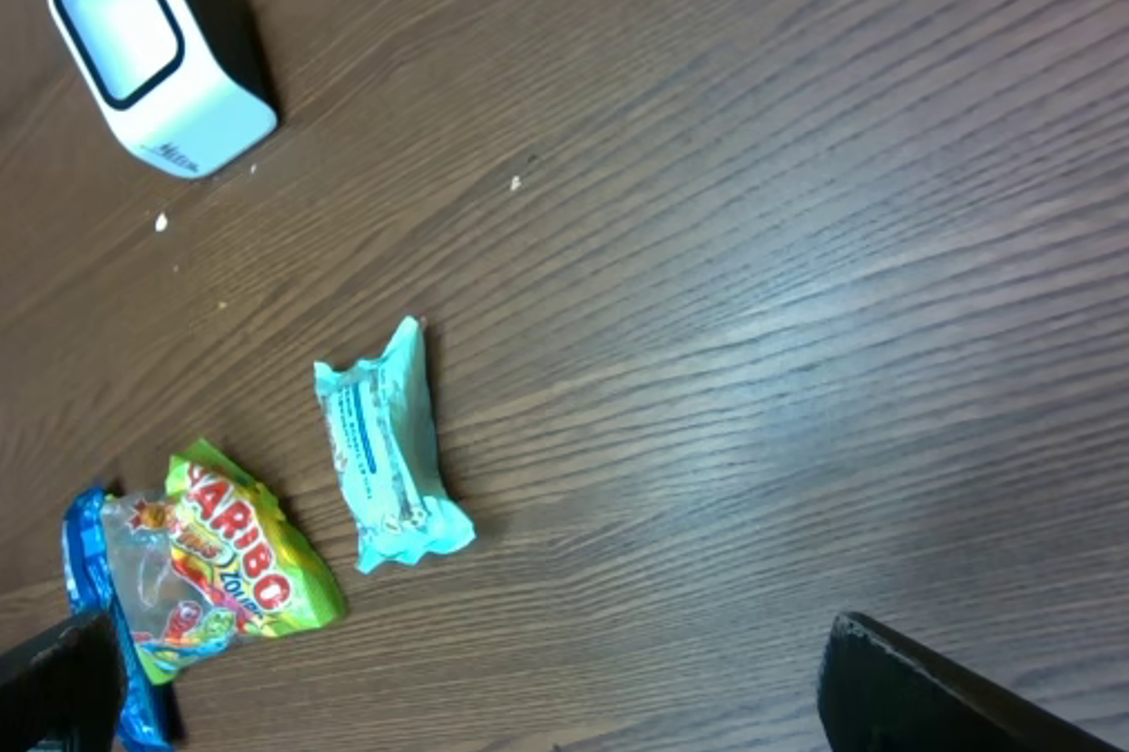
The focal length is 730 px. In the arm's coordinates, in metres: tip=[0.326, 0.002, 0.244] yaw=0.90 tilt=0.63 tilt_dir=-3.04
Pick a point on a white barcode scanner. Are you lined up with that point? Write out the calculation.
White barcode scanner: at (159, 41)
Spot straight below the gripper: (732, 470)
Gap right in the picture ≈ -0.298 m
Gap up in the picture ≈ 0.232 m
Picture right, in the arm's axes = (cos(yaw), sin(yaw)) = (cos(0.90), sin(0.90)) = (0.622, 0.783)
Picture up, in the arm's axes = (-sin(yaw), cos(yaw)) = (-0.783, 0.622)
Move = gap right × picture right + gap up × picture up = -0.298 × (0.622, 0.783) + 0.232 × (-0.783, 0.622) = (-0.367, -0.089) m
Goal = tip + move = (0.326, 0.002) + (-0.367, -0.089) = (-0.041, -0.087) m
Distance to move = √((-0.367)² + (-0.089)²) = 0.378 m
Lined up (within 0.02 m)? 0.378 ≥ 0.02, so no
